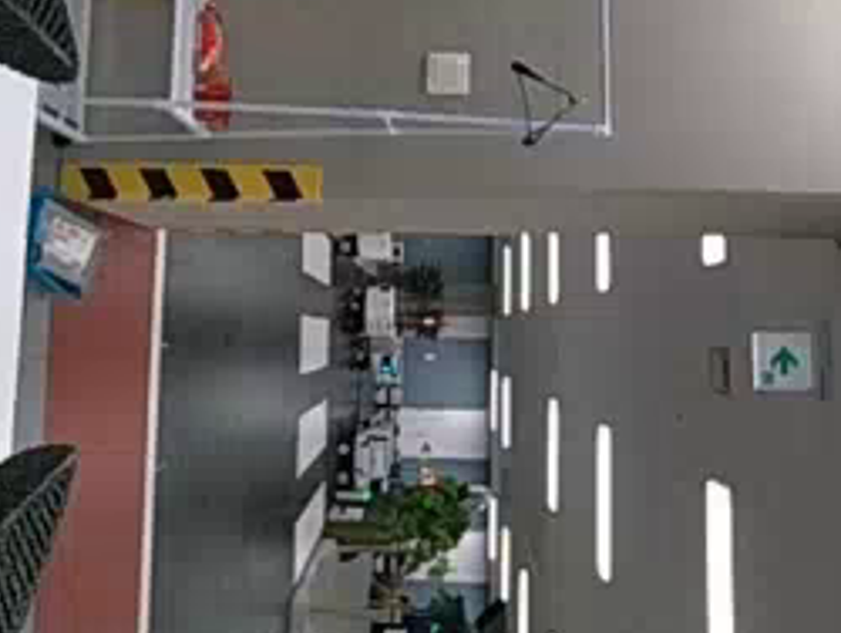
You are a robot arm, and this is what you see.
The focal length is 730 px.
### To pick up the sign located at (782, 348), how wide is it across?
Around 0.22 metres

